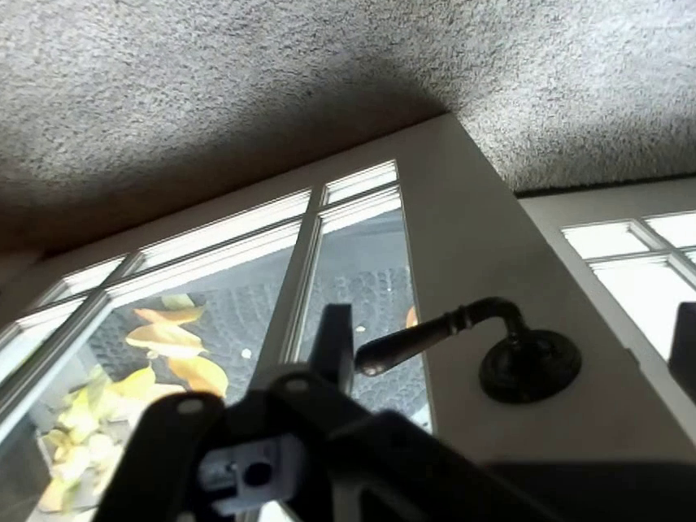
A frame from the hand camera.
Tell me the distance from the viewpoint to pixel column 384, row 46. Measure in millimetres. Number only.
1126
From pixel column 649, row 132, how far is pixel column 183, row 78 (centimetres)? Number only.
92.8
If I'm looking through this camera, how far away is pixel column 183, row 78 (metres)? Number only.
1.168
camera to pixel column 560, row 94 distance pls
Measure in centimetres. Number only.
114.3
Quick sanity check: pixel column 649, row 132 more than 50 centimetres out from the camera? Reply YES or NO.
YES
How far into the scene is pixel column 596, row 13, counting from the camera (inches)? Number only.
42.4
